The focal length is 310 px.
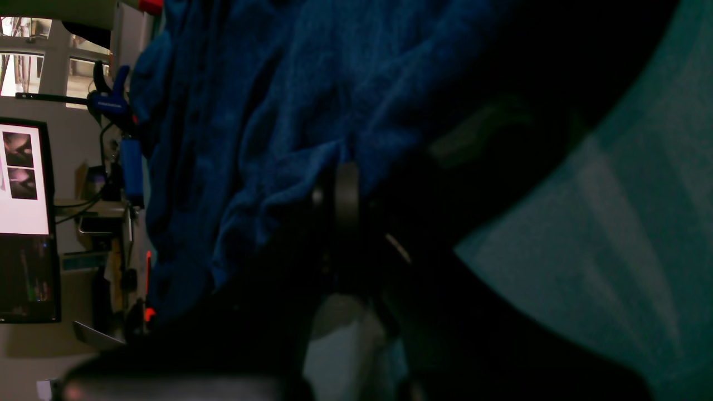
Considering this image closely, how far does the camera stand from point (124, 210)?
2.866 feet

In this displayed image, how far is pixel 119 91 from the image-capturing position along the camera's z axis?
0.623 meters
